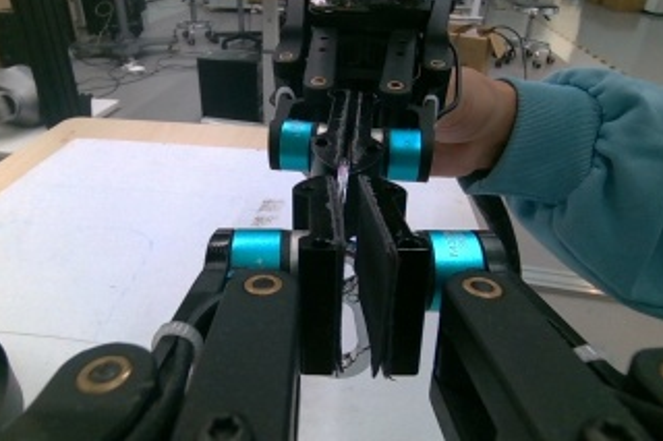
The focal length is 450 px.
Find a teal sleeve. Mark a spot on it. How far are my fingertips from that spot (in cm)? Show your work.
Where the fingertips would meet: pixel (339, 222), depth ≈ 11.4 cm
Teal sleeve: pixel (612, 177), depth ≈ 25.4 cm
Ahead = object depth - fingertip depth = 25.4 - 11.4 = 14.0 cm
Right of the fingertips ≈ 16.8 cm
Down from the fingertips ≈ -1.6 cm
Distance = sqrt(ahead^2 + right^2 + down^2) = sqrt(14.0^2 + 16.8^2 + (-1.6)^2) = 21.9 cm
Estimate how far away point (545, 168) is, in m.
0.259
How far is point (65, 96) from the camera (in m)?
1.317
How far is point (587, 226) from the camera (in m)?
0.267
